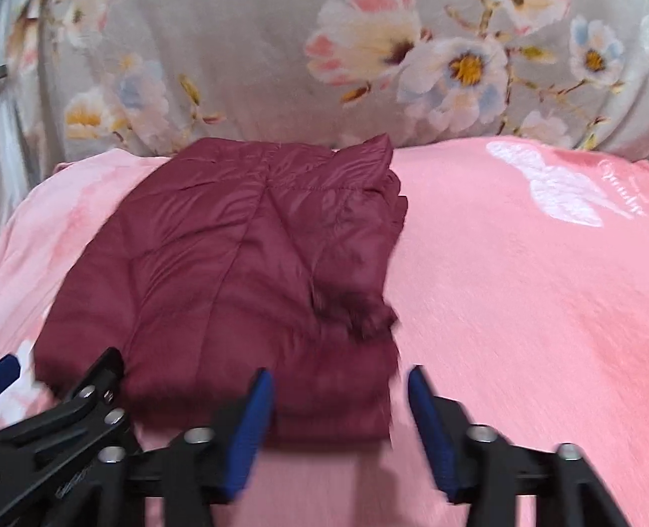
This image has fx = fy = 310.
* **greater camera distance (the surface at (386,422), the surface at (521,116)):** surface at (521,116)
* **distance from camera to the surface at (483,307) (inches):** 7.8
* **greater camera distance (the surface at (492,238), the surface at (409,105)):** surface at (409,105)
